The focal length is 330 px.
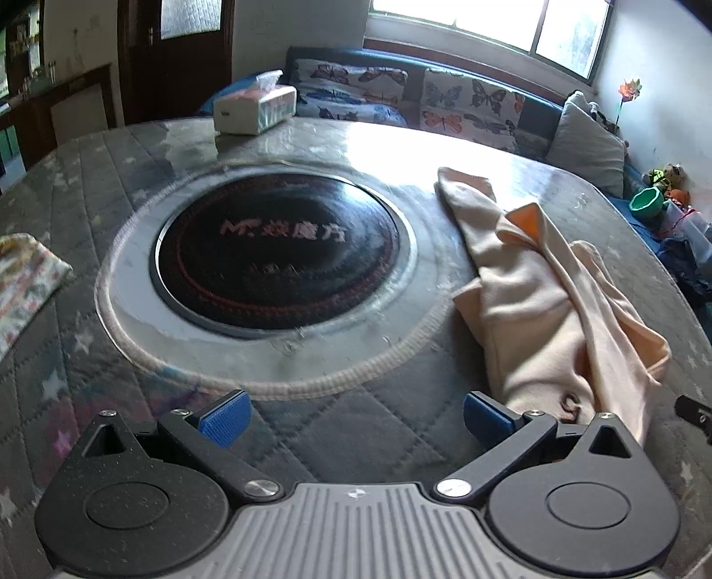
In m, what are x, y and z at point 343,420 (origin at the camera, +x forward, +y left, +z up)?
(0.172, 0.007, -0.058)

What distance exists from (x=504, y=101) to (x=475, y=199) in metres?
1.718

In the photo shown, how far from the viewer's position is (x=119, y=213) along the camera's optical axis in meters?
0.271

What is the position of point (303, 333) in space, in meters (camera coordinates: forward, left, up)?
(0.209, 0.034, -0.014)

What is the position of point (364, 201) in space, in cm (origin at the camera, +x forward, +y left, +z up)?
(32.6, -0.7, 11.3)

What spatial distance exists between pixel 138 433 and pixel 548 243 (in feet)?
0.945

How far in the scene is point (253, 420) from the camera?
16.4 centimetres

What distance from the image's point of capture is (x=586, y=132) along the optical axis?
148.6cm

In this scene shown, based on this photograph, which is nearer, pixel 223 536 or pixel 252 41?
pixel 223 536

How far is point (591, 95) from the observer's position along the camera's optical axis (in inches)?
74.08

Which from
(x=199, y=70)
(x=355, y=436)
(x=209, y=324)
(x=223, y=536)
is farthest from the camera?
(x=199, y=70)

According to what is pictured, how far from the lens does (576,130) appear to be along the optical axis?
1498 mm

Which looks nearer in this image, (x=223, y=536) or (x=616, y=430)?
(x=223, y=536)

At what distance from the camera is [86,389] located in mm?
151

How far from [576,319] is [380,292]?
14.2cm

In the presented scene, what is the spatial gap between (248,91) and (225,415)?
45.8 cm

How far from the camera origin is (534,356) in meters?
0.177

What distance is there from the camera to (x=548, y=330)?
18.3 cm

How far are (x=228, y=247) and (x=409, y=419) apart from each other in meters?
0.192

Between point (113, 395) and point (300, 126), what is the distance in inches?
18.24

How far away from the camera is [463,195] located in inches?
12.98

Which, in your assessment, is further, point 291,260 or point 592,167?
point 592,167

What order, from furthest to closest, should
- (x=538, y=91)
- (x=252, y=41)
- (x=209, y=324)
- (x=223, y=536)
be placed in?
(x=538, y=91), (x=252, y=41), (x=209, y=324), (x=223, y=536)
